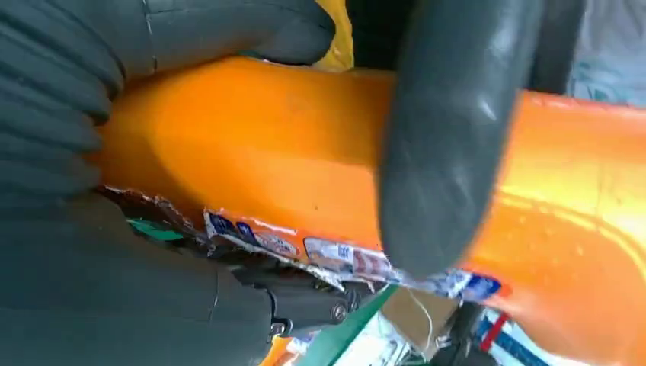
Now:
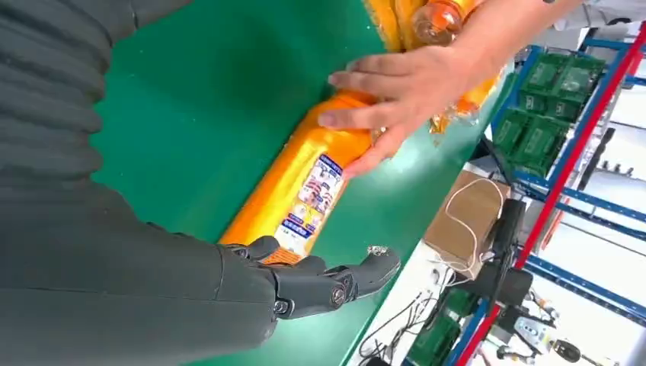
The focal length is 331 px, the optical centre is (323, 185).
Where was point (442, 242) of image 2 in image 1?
[400, 321]
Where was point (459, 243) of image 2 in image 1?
[415, 325]
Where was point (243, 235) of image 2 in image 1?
hidden
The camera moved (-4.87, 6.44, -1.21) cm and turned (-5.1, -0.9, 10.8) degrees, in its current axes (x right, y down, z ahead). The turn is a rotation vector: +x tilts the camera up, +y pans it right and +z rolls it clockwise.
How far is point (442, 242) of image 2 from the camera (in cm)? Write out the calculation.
Match in image 1: (400, 321)
Lens distortion: small
With the camera's turn undone = (400, 321) rotated by (5.1, 0.9, -10.8) degrees = (424, 272)
Parallax in y = 272 - 242 = 30 px
Pixels from centre = 272 - 185 = 87 px
Depth = (focal length * move down - pixels from centre * move ahead) / parallax = (331 * 6.44 - 87 * (-1.21)) / 30 = (2131.64 - (-105.27)) / 30 = 2236.91 / 30 = 74.6 cm
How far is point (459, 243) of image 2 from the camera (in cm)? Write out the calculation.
Match in image 1: (415, 325)
Lens distortion: small
With the camera's turn undone = (415, 325) rotated by (5.1, 0.9, -10.8) degrees = (439, 273)
Parallax in y = 273 - 243 = 30 px
Pixels from centre = 273 - 185 = 88 px
Depth = (focal length * move down - pixels from centre * move ahead) / parallax = (331 * 6.44 - 88 * (-1.21)) / 30 = (2131.64 - (-106.48)) / 30 = 2238.12 / 30 = 74.6 cm
